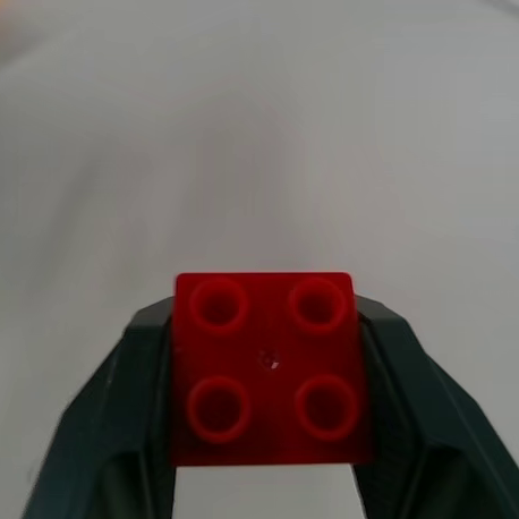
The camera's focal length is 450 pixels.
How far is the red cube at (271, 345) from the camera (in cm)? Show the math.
Actual size ≈ 3.1 cm
Opposite edges: (271, 273), (271, 464)
Size in pixels = 464 − 273 = 191 px
Distance from the camera = focal length × actual size ÷ size in pixels = 450 × 3.1 ÷ 191 = 7.3 cm
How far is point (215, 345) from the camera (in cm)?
7.4
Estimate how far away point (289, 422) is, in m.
0.070
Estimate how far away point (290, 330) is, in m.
0.075
